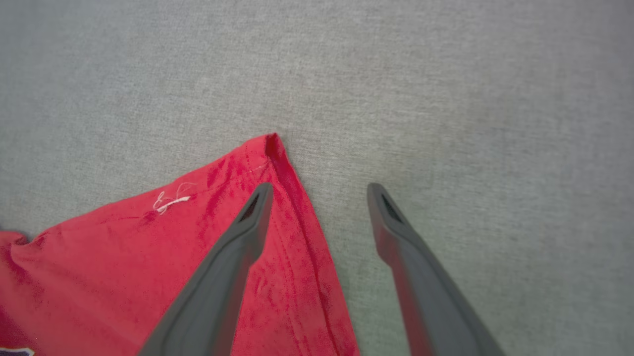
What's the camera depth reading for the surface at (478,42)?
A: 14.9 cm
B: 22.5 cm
A
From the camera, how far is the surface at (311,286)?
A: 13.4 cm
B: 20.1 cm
A
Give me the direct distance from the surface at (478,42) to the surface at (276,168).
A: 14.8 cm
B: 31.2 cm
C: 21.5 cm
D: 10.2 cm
A
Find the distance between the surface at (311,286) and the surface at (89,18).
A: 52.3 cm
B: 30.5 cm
B
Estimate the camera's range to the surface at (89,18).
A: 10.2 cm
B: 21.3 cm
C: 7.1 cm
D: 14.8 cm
B
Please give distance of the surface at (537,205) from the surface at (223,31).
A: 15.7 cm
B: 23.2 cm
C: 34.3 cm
B
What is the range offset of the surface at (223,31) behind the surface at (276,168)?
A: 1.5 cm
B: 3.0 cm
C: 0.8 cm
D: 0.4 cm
B
